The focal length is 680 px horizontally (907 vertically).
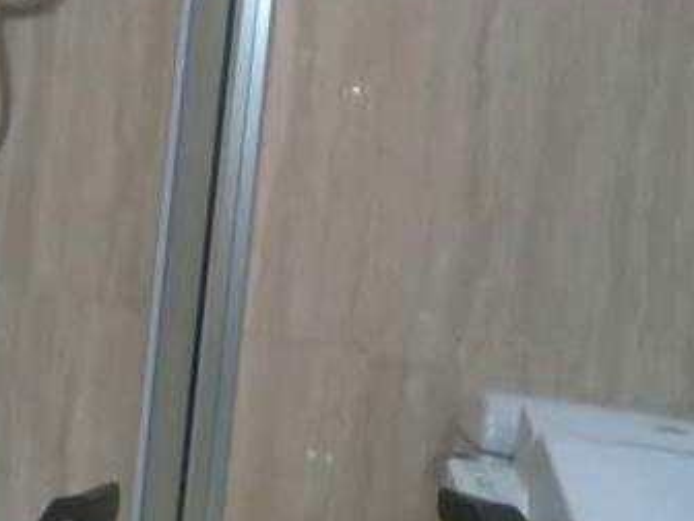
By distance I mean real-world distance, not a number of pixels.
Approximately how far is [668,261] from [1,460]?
3.658 feet

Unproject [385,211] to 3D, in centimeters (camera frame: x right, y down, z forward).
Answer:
(5.9, -6.1, 112.5)

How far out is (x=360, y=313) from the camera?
1.118 m

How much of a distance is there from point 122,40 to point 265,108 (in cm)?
24.6

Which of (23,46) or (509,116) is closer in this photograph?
(23,46)

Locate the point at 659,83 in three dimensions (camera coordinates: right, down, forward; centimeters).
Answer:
(50.4, -21.7, 118.9)

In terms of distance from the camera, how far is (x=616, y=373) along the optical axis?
1171 millimetres

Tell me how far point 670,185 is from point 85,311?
966mm

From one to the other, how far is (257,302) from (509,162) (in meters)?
0.447

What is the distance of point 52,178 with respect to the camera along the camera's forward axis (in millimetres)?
1036

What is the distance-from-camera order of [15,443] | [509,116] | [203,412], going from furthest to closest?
[509,116] → [15,443] → [203,412]

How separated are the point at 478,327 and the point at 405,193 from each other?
0.203 m

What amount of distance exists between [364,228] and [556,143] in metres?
0.331

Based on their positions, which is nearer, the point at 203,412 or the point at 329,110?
the point at 203,412

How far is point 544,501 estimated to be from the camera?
2.705 ft

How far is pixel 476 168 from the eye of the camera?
45.14 inches

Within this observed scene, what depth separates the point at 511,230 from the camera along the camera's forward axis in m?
1.152

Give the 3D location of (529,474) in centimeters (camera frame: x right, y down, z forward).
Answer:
(22.4, 19.9, 87.5)

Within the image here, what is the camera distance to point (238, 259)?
1.066 metres

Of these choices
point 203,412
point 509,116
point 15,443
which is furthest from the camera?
point 509,116

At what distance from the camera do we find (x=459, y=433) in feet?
3.503

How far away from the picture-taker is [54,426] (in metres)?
1.030

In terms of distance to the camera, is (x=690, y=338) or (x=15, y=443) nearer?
(x=15, y=443)
